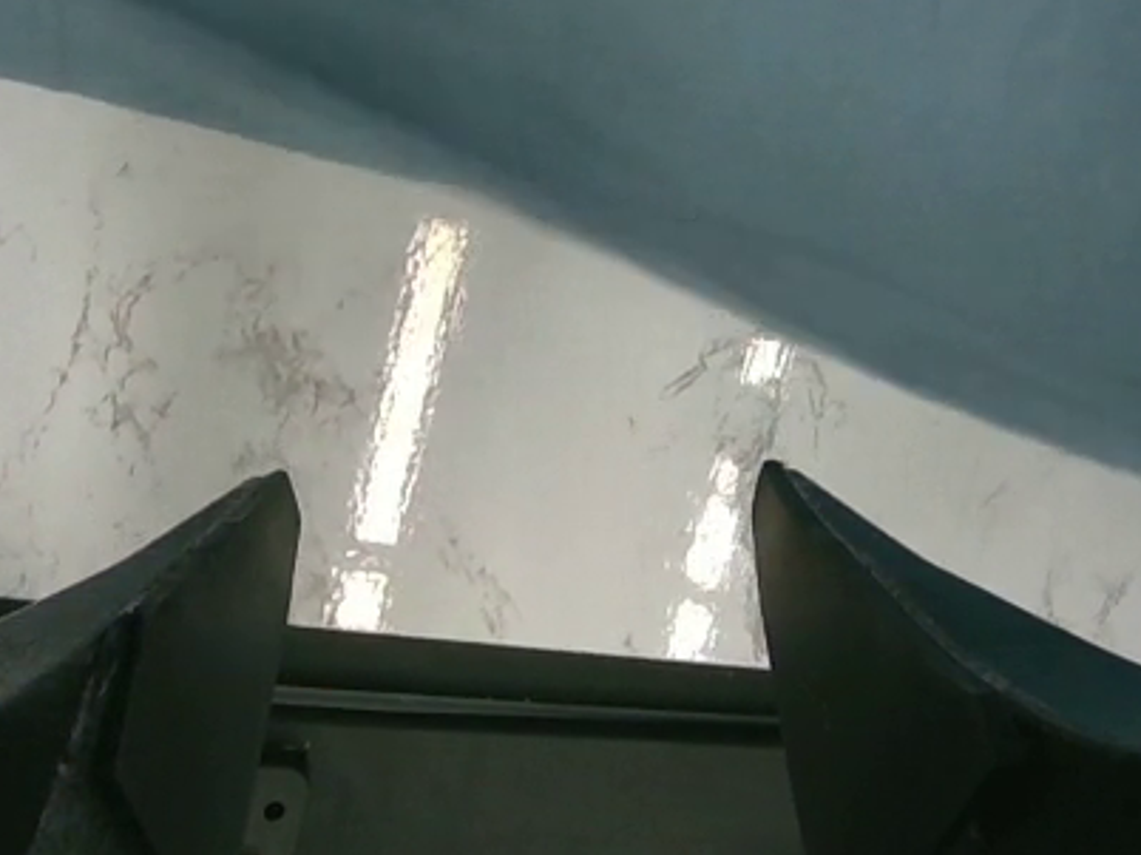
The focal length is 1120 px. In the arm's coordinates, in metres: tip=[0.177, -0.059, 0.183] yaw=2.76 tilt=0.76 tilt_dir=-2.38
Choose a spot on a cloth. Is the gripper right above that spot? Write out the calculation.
Cloth: pixel (963, 21)
Where the gripper would land: (293, 310)
Error right in the image ≈ 0.225 m
Error up in the image ≈ 0.085 m
Image right, in the arm's axes = (cos(yaw), sin(yaw)) = (cos(2.76), sin(2.76)) = (-0.928, 0.372)
Image up, in the arm's axes = (-sin(yaw), cos(yaw)) = (-0.372, -0.928)
Move = error right × image right + error up × image up = 0.225 × (-0.928, 0.372) + 0.085 × (-0.372, -0.928) = (-0.240, 0.005) m
Goal = tip + move = (0.177, -0.059) + (-0.240, 0.005) = (-0.063, -0.054) m
Length of the move = √((-0.240)² + 0.005²) = 0.240 m
Lined up (within 0.02 m)? 0.240 ≥ 0.02, so no
